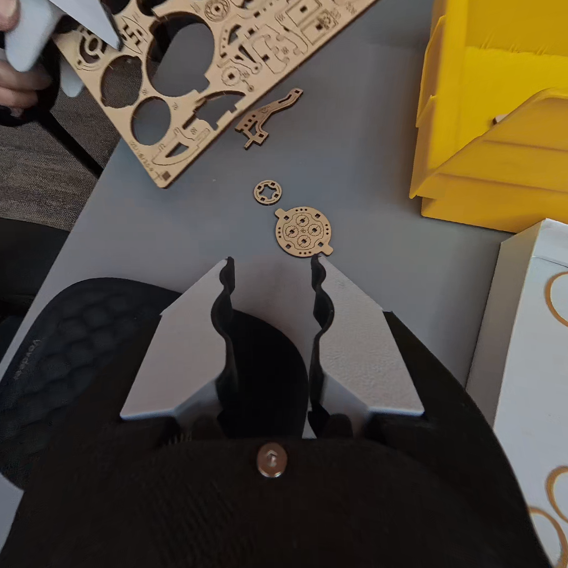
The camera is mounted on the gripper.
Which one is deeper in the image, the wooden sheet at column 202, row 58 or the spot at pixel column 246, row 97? The wooden sheet at column 202, row 58
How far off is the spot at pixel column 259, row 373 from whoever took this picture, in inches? About 5.8 inches
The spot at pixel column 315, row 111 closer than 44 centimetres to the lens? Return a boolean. True
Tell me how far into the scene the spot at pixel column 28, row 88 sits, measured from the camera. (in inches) About 7.3 inches
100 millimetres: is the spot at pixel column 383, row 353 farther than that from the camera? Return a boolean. False
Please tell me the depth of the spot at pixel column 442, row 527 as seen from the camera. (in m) About 0.043 metres
